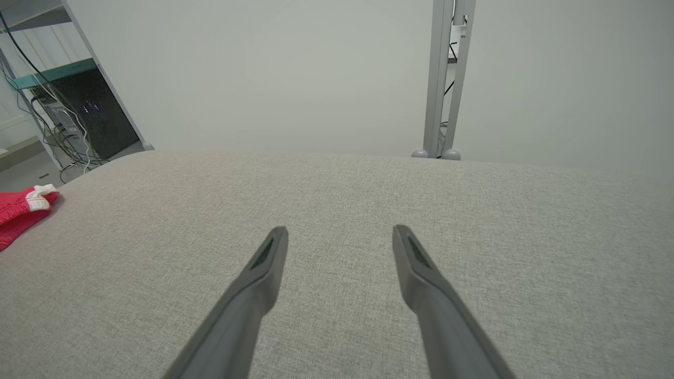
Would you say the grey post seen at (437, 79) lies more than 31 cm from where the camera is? yes
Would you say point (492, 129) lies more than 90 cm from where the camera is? no
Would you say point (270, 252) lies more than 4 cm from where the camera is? yes
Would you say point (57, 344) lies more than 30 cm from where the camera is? no
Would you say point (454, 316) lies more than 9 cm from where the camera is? no
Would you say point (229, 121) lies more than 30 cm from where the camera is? yes
